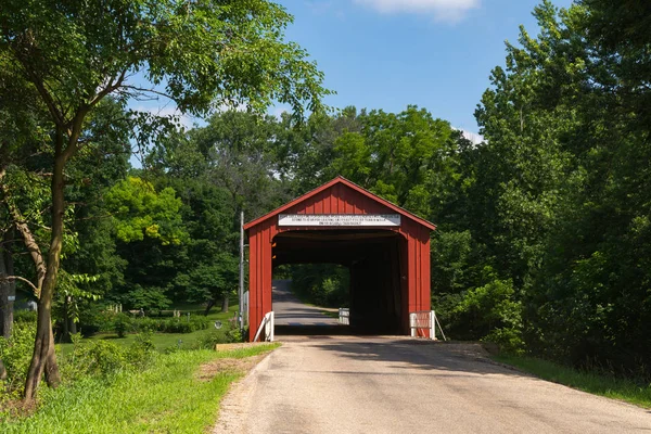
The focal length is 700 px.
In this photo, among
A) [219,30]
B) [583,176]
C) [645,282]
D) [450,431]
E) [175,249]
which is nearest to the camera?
[450,431]

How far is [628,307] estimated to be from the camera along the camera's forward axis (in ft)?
49.8

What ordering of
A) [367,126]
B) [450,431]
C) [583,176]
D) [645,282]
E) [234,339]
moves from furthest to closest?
[367,126] > [583,176] > [234,339] > [645,282] > [450,431]

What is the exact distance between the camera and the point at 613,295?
51.0ft

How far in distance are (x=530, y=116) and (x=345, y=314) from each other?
54.4 feet

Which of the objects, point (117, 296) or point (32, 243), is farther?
point (117, 296)

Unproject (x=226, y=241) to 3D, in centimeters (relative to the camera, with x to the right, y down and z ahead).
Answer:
(-878, 216, 6194)

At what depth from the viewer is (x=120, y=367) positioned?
13414 millimetres

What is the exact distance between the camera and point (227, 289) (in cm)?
5828

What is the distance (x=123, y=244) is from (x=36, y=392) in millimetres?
46708

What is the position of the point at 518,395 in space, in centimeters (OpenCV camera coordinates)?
(259, 240, 942)

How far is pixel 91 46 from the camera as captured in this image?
9.57 m

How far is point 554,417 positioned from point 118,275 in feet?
143

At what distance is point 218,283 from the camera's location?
57.0 metres

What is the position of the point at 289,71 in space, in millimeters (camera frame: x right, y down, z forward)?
(-560, -2247, 10789)

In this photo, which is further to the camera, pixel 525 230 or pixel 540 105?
pixel 525 230

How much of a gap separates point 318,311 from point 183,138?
4674 cm

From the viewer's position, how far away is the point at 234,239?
62.5m

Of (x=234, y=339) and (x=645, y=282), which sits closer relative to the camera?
(x=645, y=282)

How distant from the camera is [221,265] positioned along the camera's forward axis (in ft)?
191

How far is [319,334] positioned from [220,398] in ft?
53.5

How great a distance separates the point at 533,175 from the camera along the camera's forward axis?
29812 mm

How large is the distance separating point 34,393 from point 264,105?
217 inches
